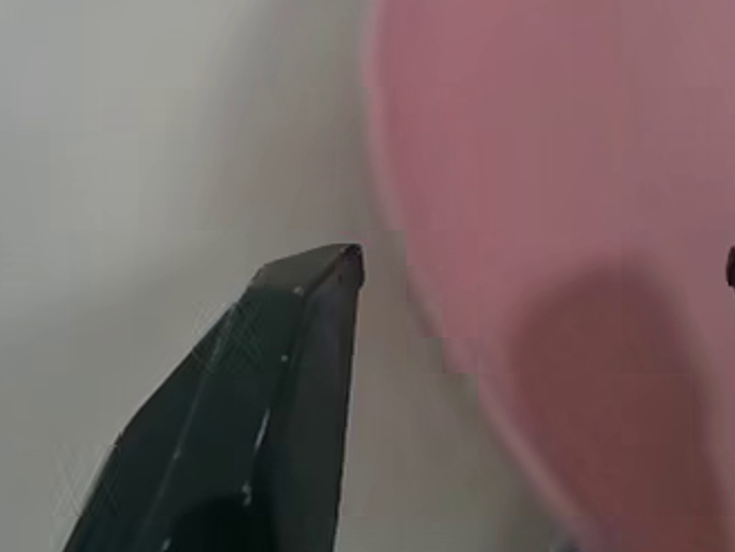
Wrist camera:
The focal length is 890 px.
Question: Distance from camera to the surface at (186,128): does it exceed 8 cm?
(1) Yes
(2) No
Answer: (1)

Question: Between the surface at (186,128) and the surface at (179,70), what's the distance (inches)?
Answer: 0.4 in

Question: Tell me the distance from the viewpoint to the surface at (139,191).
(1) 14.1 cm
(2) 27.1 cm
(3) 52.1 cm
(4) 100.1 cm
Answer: (1)

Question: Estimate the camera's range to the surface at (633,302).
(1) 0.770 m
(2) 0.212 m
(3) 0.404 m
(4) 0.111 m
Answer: (4)

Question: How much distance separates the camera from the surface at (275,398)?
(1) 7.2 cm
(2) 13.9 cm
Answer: (1)

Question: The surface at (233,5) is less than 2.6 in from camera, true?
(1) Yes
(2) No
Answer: (2)

